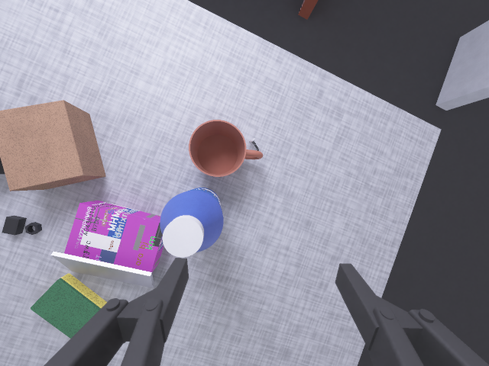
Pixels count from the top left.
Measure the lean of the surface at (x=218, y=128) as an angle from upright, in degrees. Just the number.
4
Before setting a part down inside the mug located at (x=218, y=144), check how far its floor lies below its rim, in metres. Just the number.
0.066
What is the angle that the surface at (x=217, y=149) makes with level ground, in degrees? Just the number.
0
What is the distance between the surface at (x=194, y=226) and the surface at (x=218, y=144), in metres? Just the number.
0.223
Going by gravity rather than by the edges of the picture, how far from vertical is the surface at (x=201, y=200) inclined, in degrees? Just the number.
26
